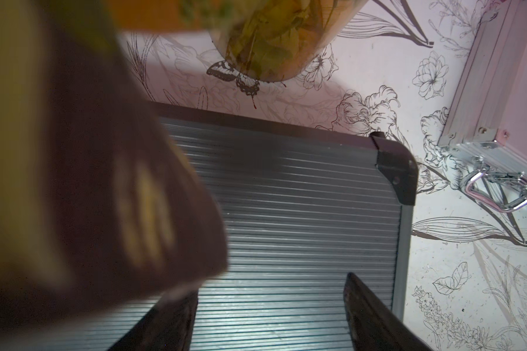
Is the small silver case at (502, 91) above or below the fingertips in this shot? Above.
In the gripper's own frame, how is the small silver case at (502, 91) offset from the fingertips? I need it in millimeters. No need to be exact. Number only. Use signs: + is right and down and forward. [280, -62, 192]
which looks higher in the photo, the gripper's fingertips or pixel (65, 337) The gripper's fingertips.
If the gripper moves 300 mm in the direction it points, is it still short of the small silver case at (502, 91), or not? No.
